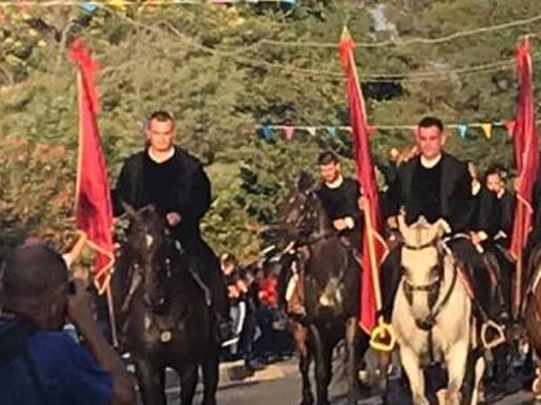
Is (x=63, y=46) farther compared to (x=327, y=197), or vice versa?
(x=63, y=46)

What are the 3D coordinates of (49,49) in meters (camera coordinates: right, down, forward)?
(-6.95, -4.82, 65.23)

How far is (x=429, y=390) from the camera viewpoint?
58.3 feet

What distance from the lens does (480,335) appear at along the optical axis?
16.1 m

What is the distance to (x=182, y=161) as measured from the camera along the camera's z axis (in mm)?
15856

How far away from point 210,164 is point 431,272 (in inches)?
1426

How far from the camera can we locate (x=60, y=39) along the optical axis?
212ft

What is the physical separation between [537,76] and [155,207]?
44.6 metres

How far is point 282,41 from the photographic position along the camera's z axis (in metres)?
61.1

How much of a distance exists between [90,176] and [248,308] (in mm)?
19054

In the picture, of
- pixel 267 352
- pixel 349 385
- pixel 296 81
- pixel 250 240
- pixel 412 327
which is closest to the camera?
pixel 412 327

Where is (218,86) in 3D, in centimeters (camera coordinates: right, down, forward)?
(-130, -294, 5219)

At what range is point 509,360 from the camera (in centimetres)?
2476

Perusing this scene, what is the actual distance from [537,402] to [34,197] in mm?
20834

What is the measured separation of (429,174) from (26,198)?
82.4 feet

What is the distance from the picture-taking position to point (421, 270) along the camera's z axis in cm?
1546

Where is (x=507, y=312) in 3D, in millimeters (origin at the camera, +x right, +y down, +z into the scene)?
(2129, 986, 18520)

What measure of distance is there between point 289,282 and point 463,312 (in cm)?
525

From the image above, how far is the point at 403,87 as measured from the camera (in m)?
63.8

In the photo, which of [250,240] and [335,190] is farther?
[250,240]

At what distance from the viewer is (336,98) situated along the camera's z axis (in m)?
60.2

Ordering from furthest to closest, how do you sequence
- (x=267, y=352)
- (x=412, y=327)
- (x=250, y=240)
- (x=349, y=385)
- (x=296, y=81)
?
(x=296, y=81) → (x=250, y=240) → (x=267, y=352) → (x=349, y=385) → (x=412, y=327)

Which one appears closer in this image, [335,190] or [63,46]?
[335,190]
